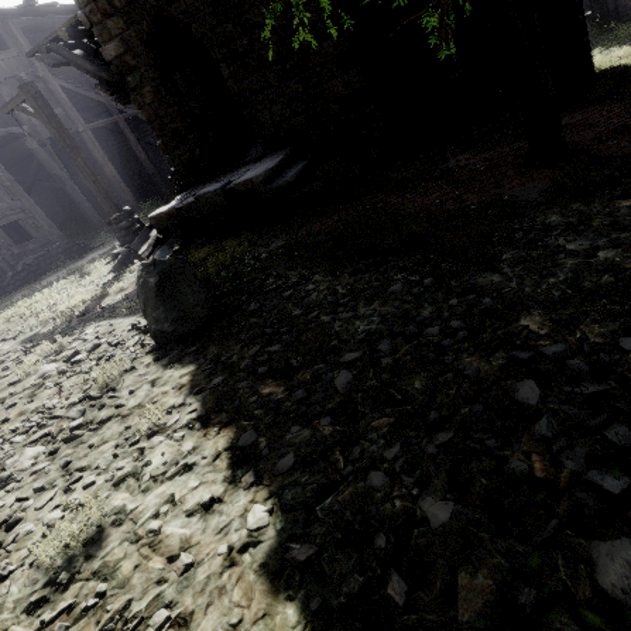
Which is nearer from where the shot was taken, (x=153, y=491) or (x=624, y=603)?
(x=624, y=603)

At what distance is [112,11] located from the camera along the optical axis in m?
10.8

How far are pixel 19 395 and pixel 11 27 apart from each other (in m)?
22.4

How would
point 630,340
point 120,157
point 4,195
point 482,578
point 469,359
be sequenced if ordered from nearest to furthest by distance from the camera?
1. point 482,578
2. point 630,340
3. point 469,359
4. point 4,195
5. point 120,157

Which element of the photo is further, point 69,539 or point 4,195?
point 4,195

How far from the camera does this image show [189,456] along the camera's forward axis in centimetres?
356

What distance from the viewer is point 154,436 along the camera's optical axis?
3.94 metres

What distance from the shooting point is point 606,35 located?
15871 millimetres

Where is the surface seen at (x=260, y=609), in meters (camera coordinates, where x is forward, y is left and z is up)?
(2.33, 0.23, -1.34)

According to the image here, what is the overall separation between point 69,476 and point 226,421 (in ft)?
4.29

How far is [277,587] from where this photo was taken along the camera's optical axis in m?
2.38

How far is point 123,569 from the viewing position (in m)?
2.90

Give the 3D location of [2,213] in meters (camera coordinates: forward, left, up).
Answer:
(19.29, 12.31, 4.22)

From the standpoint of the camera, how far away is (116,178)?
2366 centimetres

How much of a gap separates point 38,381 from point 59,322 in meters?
3.04

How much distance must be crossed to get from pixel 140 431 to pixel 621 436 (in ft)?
11.4

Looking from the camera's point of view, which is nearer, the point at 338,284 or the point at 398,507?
the point at 398,507

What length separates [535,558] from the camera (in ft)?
6.20

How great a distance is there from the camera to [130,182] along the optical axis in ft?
88.3

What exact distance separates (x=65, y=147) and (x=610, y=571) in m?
13.5

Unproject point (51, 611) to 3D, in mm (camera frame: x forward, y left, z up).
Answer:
(2863, 1393, -1568)

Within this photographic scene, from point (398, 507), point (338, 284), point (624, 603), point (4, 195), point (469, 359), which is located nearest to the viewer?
point (624, 603)

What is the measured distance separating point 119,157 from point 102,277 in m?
17.8
